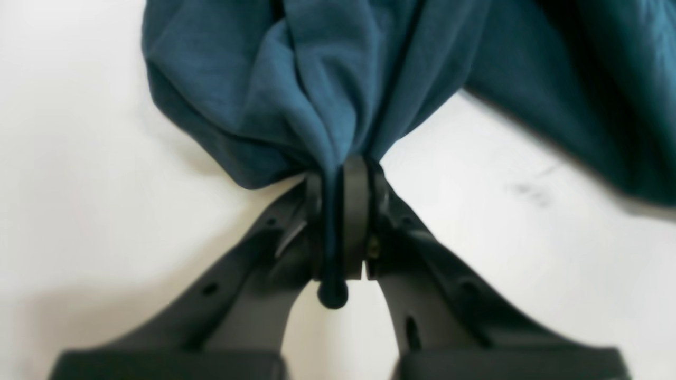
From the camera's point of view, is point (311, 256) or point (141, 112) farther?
point (141, 112)

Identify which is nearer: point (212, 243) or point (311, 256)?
point (311, 256)

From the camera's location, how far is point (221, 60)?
4.92 inches

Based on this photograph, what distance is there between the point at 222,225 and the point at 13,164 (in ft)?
0.39

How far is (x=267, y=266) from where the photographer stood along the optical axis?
0.07 meters

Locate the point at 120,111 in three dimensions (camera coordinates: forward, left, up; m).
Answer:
(0.150, 0.118, 0.043)

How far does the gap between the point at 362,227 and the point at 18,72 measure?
20.7 centimetres

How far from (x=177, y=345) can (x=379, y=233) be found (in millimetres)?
59

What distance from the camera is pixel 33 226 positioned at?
0.14m

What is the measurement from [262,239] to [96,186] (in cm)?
12.8

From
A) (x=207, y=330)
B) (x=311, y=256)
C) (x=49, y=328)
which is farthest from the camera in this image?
(x=49, y=328)

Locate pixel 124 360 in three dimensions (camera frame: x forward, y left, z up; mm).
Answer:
(40, 31, -24)

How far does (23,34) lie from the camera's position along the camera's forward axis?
6.02 inches

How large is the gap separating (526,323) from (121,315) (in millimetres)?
174

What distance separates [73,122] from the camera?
0.15 meters

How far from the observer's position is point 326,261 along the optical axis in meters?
0.10

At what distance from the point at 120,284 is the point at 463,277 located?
162 millimetres

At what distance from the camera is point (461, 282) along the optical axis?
6.3cm

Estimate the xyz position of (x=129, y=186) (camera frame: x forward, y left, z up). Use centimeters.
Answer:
(14.7, 11.0, 0.4)

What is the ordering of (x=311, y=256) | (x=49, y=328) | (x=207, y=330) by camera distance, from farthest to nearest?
(x=49, y=328) > (x=311, y=256) > (x=207, y=330)

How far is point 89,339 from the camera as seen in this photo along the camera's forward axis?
0.14m

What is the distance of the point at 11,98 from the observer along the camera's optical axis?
5.90 inches

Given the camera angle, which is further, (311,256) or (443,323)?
(311,256)
